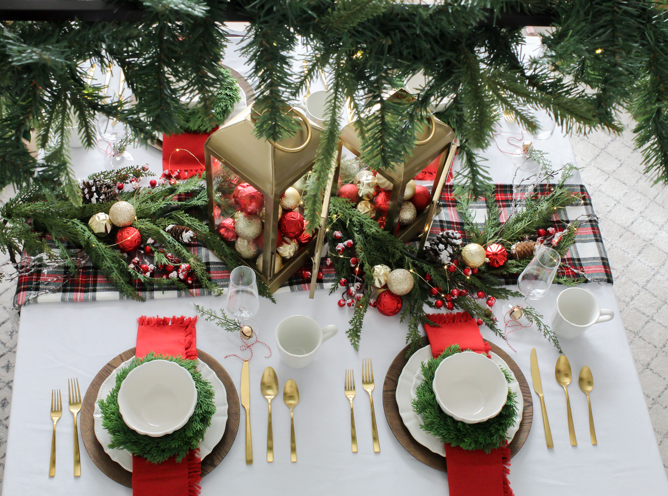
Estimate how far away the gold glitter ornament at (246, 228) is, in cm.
101.8
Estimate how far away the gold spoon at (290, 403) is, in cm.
94.1
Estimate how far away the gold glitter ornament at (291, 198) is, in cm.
99.0
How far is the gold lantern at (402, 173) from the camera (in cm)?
98.1
